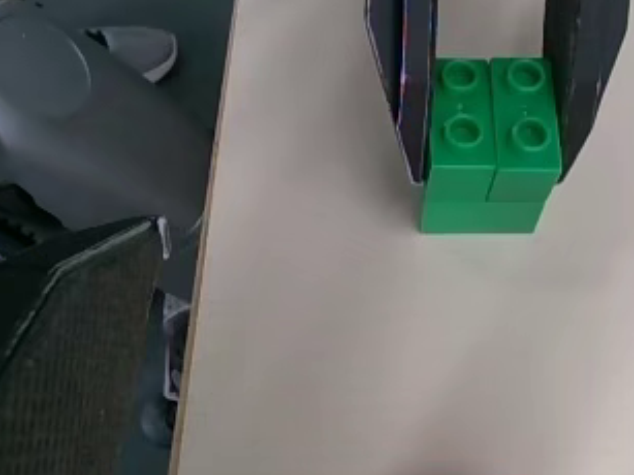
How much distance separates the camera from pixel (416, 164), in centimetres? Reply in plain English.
From the viewpoint of this photo, pixel (416, 164) is 19.7 centimetres away.
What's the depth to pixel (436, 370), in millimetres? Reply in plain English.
The camera is separated from pixel (436, 370) by 213 millimetres.
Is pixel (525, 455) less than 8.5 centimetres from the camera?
no
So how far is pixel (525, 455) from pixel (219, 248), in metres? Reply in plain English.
The segment joining pixel (525, 455) and pixel (219, 248) has a length of 0.102 metres.
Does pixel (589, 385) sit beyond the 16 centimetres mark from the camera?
yes
